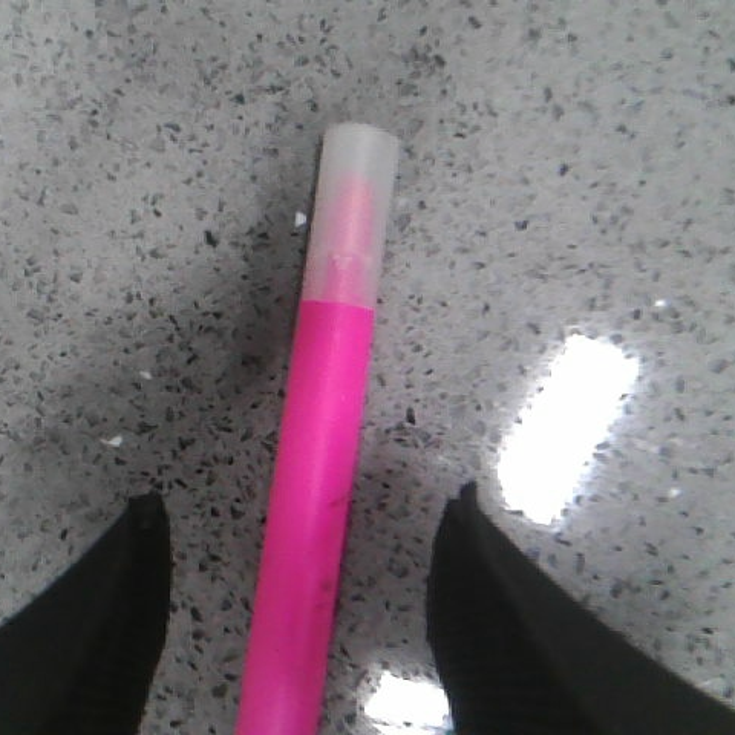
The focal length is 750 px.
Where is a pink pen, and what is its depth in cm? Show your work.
Position in the image: (336, 320)
Edge pixels: (282, 427), (356, 437)
Apparent span = √((356 − 282)² + (437 − 427)²) = 75 px
Actual span ≈ 1.5 cm
Depth = focal length × actual span / apparent span = 750 × 1.5 / 75 = 15.0 cm
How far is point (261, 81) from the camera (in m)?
0.166
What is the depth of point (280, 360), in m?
0.163
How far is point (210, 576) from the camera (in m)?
0.162
